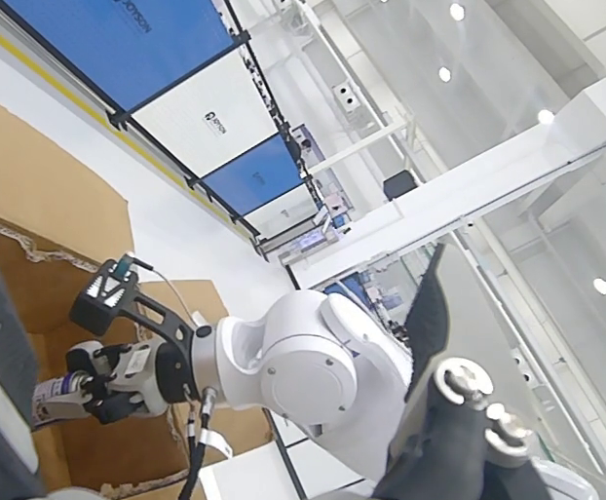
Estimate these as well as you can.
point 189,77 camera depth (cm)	306
